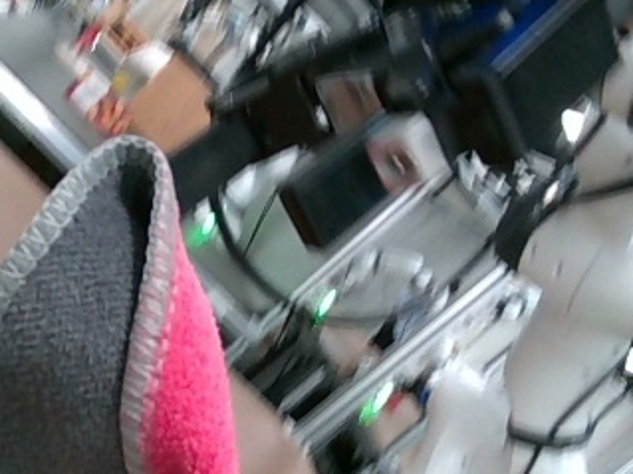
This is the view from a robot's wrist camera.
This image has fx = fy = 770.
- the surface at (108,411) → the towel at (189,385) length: 2.1 cm
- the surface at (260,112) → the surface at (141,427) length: 23.1 cm
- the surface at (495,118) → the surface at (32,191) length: 126.3 cm
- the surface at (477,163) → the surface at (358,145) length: 4.6 cm
